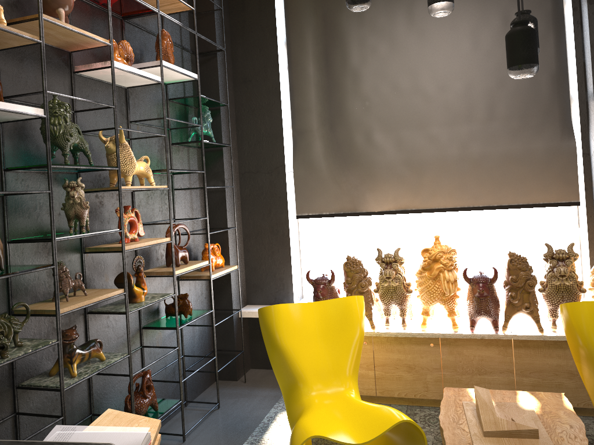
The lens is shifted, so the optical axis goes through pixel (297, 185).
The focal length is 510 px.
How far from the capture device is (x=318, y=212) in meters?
4.33

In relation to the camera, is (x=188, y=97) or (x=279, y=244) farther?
(x=279, y=244)

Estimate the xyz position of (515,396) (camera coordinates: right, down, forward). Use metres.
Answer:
(1.23, 1.19, 2.89)

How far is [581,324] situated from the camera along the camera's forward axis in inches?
101

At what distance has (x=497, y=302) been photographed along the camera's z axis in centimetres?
336

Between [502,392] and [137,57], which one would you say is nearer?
[502,392]

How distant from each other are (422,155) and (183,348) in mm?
2351

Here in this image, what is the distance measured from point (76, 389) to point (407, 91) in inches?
122

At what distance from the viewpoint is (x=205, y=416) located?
11.5ft

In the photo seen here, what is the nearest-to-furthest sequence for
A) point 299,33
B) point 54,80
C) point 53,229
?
1. point 53,229
2. point 54,80
3. point 299,33

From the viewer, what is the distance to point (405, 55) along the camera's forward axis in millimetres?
4110

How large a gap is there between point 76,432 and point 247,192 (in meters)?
2.69

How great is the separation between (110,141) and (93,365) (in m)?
1.20

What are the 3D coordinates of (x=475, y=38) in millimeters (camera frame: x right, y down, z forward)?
(1380, -1133, 3956)

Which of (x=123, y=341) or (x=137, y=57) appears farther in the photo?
(x=137, y=57)

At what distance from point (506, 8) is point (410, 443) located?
312 centimetres

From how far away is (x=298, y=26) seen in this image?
437cm

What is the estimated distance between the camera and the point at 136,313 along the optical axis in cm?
329

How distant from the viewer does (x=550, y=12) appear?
3804 mm

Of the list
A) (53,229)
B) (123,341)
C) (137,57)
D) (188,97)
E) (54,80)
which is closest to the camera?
(53,229)

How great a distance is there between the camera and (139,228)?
123 inches

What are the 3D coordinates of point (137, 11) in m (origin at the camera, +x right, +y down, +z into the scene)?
(-1.01, -1.11, 3.27)

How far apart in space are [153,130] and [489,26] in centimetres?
264
